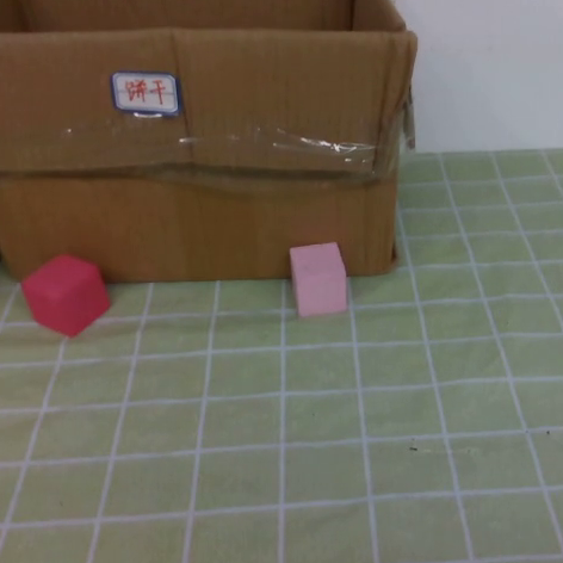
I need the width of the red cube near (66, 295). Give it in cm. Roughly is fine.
6 cm.

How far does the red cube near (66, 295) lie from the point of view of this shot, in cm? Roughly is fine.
48 cm.

